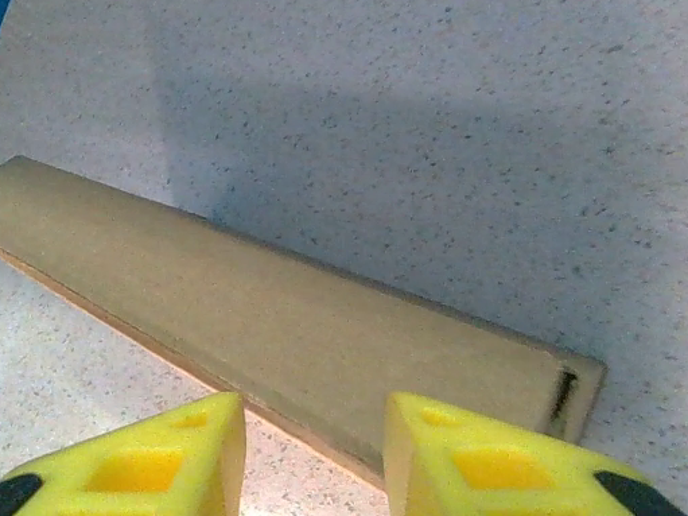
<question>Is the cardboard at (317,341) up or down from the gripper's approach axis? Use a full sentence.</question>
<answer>In the gripper's frame, the vertical direction toward the cardboard at (317,341) is down.</answer>
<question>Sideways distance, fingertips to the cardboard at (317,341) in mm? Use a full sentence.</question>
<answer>Measured sideways from the fingers, the position of the cardboard at (317,341) is 2 mm right.</answer>
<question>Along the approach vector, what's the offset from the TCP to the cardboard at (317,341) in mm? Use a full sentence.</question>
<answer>In the gripper's forward direction, the gap from the tips to the cardboard at (317,341) measures 50 mm.</answer>
